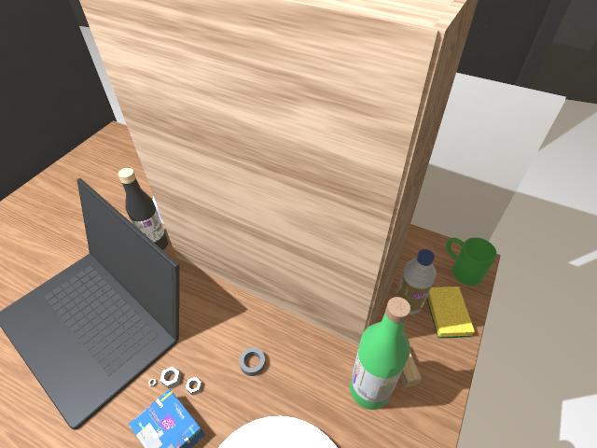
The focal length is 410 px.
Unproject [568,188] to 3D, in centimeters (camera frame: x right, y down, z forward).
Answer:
(148.7, -19.8, 223.8)

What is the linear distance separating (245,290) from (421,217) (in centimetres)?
76.6

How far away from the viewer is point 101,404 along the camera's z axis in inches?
29.06

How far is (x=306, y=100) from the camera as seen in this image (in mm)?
474

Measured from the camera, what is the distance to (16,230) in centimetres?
103.4

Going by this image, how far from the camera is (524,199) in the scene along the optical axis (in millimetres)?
2181

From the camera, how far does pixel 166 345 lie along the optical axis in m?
0.81

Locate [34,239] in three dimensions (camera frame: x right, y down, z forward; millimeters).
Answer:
(-657, 38, 1013)

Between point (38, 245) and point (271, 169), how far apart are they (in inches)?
29.21

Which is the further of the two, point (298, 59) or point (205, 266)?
point (205, 266)

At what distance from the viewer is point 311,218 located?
619mm

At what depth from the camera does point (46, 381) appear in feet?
2.51

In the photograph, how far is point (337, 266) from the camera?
26.41 inches

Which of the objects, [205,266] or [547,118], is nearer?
[205,266]

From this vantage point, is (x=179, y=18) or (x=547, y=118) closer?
(x=179, y=18)

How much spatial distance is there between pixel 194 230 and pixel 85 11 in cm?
41.8

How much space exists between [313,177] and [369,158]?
96mm
